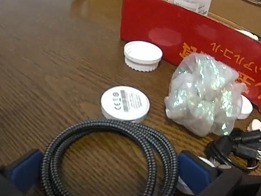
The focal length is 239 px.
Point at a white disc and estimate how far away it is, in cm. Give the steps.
Pixel: (125, 103)
Opposite edges: (100, 100), (150, 107)
Span in pixels = sqrt((150 - 100)^2 + (107 - 100)^2) = 50 px
Actual span ≈ 4.1 cm
Depth = focal length * actual span / span in pixels = 239 * 4.1 / 50 = 19.6 cm
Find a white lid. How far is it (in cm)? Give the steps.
Pixel: (143, 55)
Opposite edges: (123, 52), (161, 60)
Span in pixels = sqrt((161 - 123)^2 + (60 - 52)^2) = 39 px
Actual span ≈ 4.0 cm
Depth = focal length * actual span / span in pixels = 239 * 4.0 / 39 = 24.5 cm
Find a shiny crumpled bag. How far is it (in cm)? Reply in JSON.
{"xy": [204, 99], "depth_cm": 16.0}
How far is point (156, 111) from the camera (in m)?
0.206
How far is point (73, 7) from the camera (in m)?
0.378
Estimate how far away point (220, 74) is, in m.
0.157
